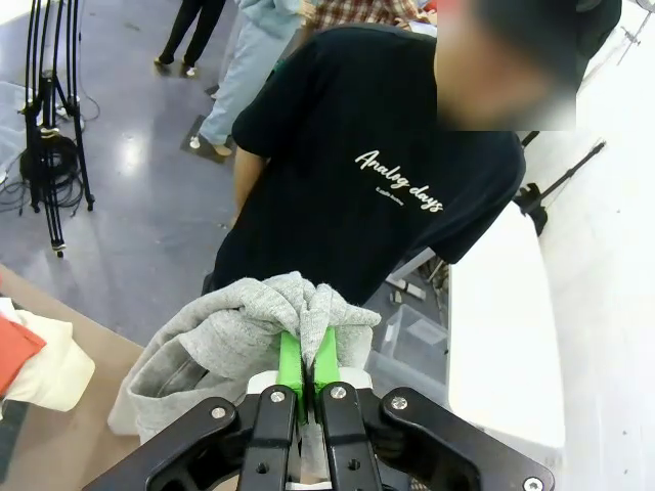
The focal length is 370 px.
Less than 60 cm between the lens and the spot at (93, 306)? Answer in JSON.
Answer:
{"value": false}
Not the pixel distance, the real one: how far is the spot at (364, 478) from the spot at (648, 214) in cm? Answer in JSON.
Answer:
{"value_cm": 216.1}
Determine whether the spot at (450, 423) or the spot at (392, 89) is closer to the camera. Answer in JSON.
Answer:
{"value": "spot at (450, 423)"}
